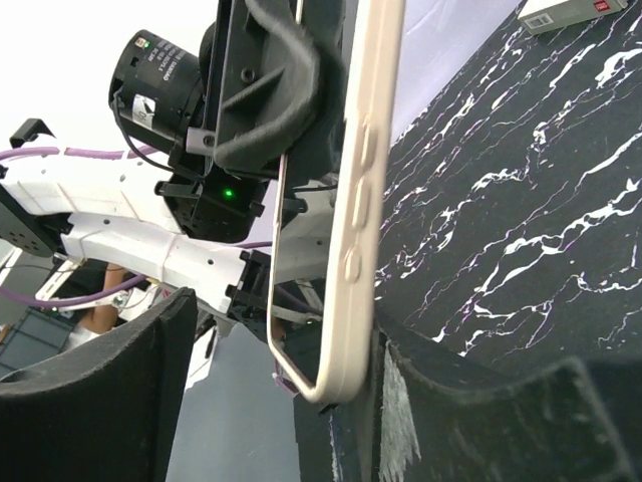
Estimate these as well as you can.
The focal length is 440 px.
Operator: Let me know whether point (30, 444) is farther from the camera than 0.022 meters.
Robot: Yes
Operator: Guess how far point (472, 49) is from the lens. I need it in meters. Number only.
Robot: 0.655
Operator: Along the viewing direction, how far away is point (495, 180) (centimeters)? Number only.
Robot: 46.4
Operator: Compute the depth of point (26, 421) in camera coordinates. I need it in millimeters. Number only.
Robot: 50
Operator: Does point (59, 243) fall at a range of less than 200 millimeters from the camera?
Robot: No
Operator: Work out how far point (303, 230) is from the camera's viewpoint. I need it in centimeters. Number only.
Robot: 13.6
